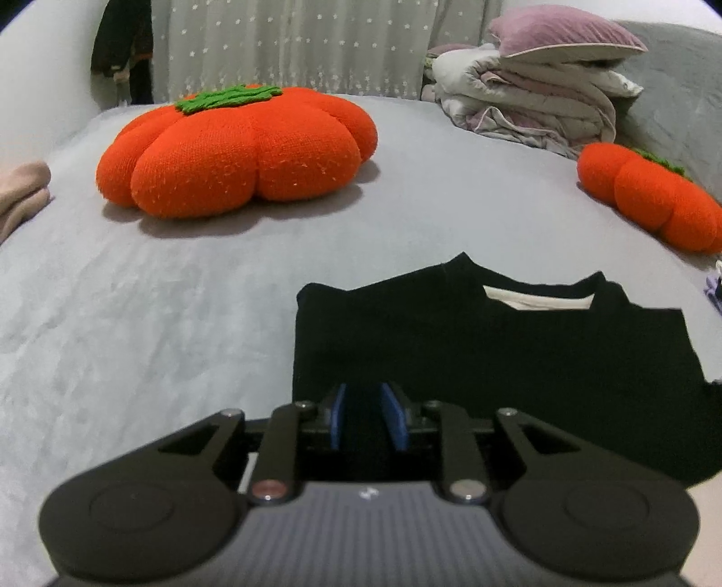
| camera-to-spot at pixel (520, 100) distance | 707 mm |
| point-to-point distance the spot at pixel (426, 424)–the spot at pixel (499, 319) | 147 mm |
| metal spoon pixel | not visible |
